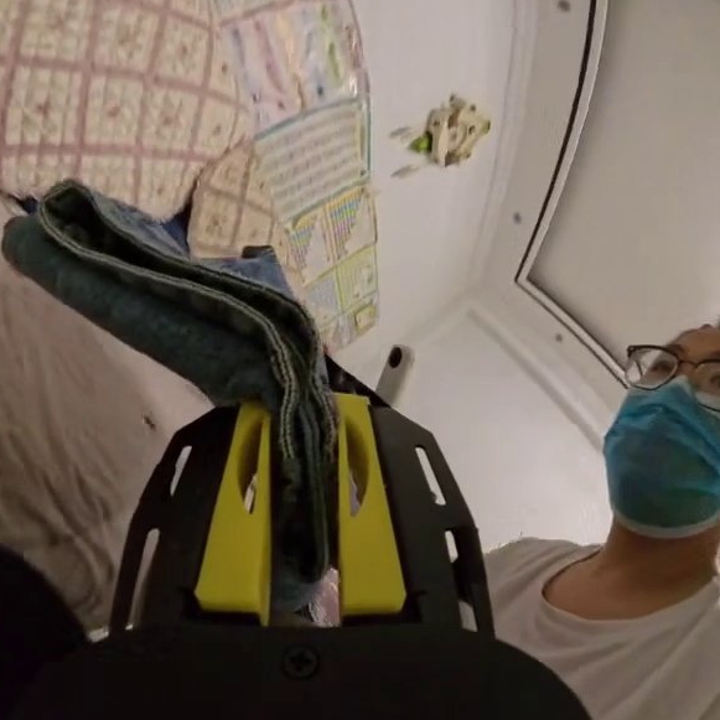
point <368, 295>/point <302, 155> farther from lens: Point <368, 295>
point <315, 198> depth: 1.97 meters
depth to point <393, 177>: 2.26 meters
